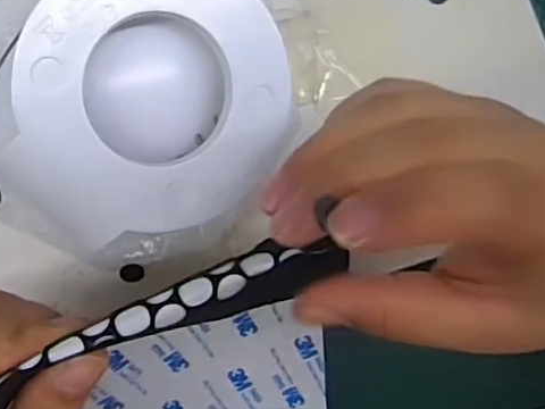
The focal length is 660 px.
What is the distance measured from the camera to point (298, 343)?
0.823ft

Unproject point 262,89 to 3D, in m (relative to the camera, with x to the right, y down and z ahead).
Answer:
(-0.004, -0.037, 0.209)

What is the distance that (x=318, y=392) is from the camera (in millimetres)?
272

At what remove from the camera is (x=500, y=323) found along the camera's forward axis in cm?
19.1

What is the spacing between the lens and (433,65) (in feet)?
1.113

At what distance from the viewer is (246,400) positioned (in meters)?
0.263

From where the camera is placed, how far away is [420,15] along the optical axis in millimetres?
339

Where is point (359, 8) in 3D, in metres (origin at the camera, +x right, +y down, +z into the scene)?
(0.043, -0.100, 0.332)

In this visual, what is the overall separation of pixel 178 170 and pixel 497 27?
0.717ft

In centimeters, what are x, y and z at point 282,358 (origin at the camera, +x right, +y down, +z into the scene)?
(0.2, 5.6, 25.4)

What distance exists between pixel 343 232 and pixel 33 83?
0.098 m

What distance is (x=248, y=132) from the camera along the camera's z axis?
20.9 cm

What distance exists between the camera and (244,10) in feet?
0.670

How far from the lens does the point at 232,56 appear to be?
0.668ft
